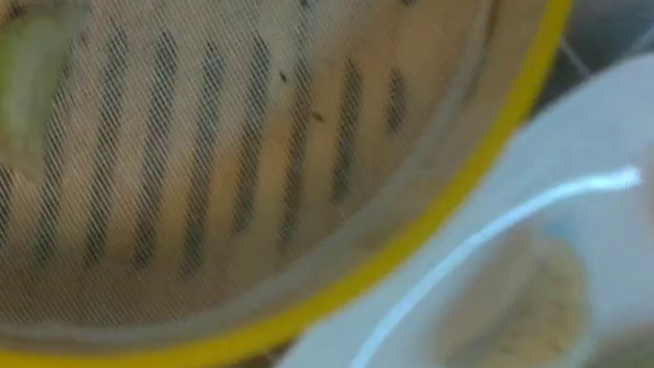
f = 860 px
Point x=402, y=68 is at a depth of 251 mm.
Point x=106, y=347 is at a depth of 215 mm.
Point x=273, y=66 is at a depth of 253 mm.
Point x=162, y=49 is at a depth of 254 mm.
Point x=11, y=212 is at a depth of 243 mm.
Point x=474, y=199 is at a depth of 292 mm.
